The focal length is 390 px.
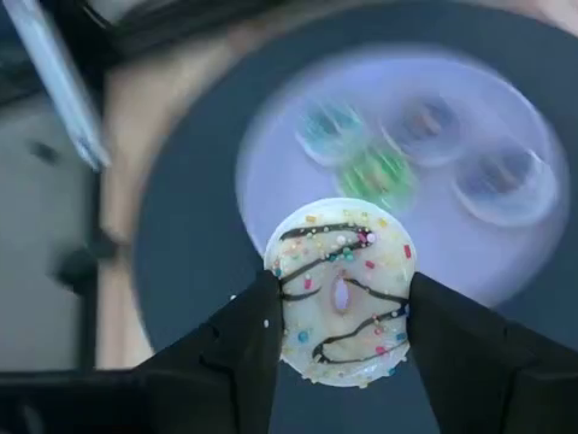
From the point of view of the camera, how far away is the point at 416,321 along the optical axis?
0.306ft

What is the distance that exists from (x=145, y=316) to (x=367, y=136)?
207 millimetres

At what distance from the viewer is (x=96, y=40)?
1.336 ft

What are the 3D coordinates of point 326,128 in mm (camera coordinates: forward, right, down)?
(300, 29, -68)

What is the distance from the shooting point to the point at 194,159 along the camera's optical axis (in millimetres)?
334

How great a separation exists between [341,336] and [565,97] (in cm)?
27.7

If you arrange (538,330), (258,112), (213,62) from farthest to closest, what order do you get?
(213,62)
(258,112)
(538,330)

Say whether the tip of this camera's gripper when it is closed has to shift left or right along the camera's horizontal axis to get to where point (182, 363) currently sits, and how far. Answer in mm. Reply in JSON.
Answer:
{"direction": "left", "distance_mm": 32}

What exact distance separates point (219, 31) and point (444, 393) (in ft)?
1.354

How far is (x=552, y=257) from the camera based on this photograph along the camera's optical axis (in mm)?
225

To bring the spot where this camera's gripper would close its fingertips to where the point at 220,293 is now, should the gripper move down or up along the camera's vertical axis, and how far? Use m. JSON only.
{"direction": "down", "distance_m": 0.034}

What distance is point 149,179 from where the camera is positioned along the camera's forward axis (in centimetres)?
33.9

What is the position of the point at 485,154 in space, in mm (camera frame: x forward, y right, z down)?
(259, 134, -42)

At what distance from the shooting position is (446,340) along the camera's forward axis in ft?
0.255

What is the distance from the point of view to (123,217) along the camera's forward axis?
1.089ft

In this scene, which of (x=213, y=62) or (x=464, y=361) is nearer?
(x=464, y=361)

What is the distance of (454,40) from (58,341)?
0.390m

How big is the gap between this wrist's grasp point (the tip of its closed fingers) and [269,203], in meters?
0.166

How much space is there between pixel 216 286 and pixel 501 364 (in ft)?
0.768

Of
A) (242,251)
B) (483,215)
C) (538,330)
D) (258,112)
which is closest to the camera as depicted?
(538,330)

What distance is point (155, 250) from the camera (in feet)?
0.999

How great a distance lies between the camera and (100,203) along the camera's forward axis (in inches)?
13.60

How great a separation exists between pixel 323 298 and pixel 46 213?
34.2 centimetres

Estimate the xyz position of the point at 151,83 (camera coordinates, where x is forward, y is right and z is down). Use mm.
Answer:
(403, -140, -135)

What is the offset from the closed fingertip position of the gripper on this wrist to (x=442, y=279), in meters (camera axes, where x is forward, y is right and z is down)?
(0.115, 0.074, 0.017)

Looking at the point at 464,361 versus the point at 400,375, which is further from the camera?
the point at 400,375

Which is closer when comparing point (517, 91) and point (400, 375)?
point (400, 375)
